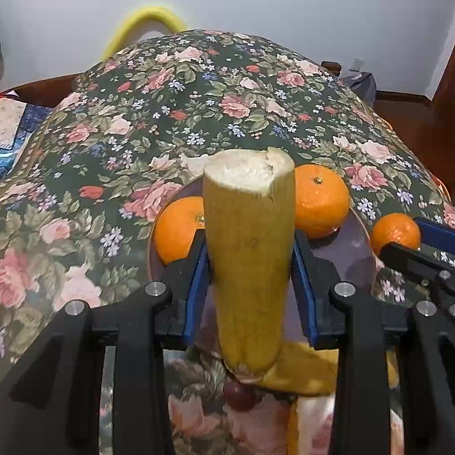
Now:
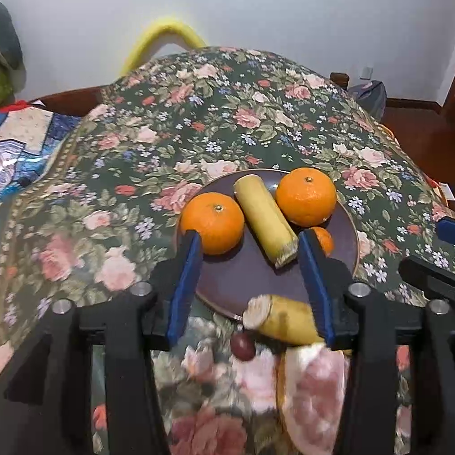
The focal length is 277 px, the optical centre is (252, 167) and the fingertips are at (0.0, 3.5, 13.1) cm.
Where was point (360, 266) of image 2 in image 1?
[377, 283]
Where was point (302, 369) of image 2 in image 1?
[318, 423]
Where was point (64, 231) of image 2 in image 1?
[19, 244]
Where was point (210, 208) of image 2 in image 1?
[190, 216]
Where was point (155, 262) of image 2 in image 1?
[124, 286]
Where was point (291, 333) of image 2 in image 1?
[299, 381]
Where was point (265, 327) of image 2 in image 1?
[265, 379]
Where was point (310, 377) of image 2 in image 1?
[327, 429]
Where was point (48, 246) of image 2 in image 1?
[1, 263]
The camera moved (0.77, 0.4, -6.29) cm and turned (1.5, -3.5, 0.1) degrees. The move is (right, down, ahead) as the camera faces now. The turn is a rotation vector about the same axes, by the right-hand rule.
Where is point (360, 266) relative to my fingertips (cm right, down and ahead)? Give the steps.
In image 1: (377, 283)
Lens distortion: too large to triangulate
Depth ≈ 26.8 cm
Right of the camera ≈ 11.7 cm
Down from the camera ≈ 10.7 cm
From the fingertips = (right, down, depth) - fingertips = (11.7, 10.7, 26.8) - (0.0, 3.5, 13.1) = (11.7, 7.2, 13.7) cm
Between the fingers? no
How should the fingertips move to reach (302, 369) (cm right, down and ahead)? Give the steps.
In image 1: (318, 423)
Lens distortion: too large to triangulate
Depth ≈ 16.0 cm
Right of the camera ≈ 3.7 cm
Down from the camera ≈ 14.8 cm
From the fingertips = (right, down, depth) - fingertips = (3.7, 14.8, 16.0) - (0.0, 3.5, 13.1) = (3.7, 11.3, 2.9) cm
Between the fingers? no
